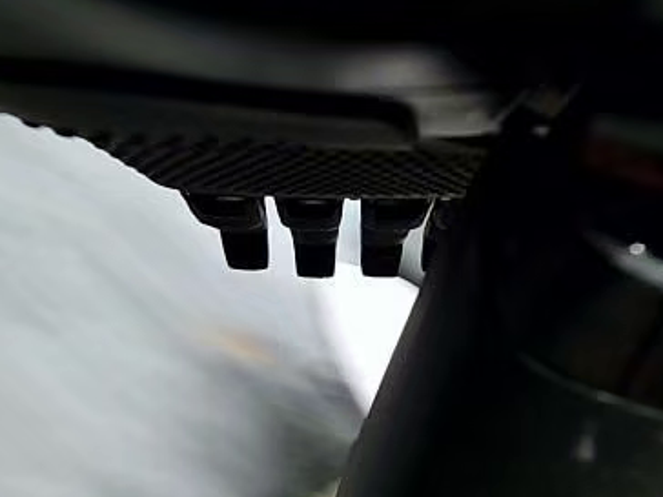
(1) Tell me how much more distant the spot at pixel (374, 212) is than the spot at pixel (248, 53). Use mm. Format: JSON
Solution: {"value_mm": 84}
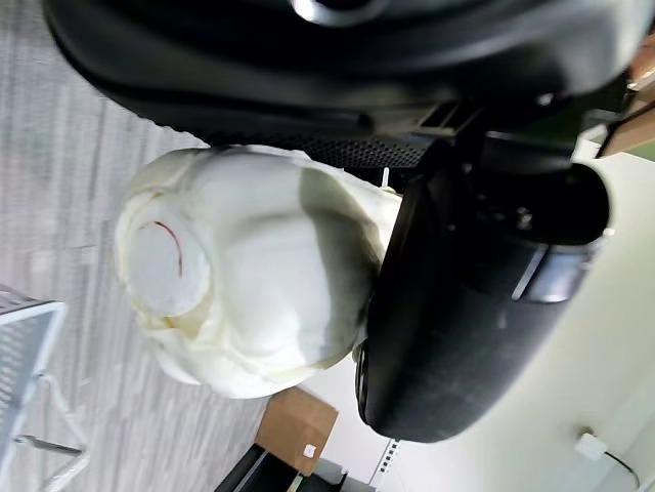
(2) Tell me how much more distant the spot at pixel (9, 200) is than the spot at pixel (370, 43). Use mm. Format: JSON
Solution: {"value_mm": 564}
